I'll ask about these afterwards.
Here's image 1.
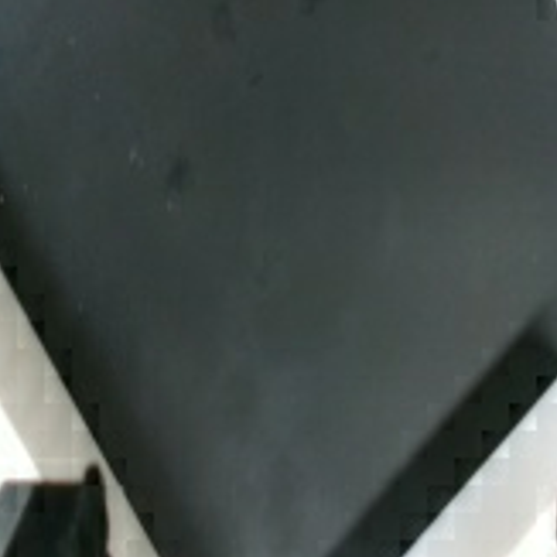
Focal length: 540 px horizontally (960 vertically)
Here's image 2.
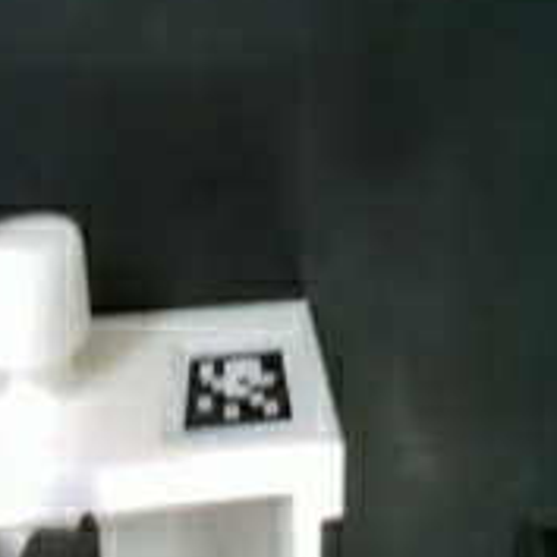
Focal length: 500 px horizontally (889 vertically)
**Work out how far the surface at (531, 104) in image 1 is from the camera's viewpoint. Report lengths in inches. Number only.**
7.3

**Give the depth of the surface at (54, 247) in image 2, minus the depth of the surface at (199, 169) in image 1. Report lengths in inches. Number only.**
-4.1

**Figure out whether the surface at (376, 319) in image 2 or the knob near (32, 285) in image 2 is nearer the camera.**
knob near (32, 285) in image 2

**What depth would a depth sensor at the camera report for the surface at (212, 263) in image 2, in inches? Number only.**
4.8

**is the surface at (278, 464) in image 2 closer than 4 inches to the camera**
Yep

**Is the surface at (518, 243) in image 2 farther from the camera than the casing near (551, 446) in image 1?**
Nope

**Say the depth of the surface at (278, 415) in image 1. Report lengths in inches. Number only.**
8.1

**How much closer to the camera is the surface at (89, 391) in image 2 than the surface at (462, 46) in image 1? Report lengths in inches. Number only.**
3.4

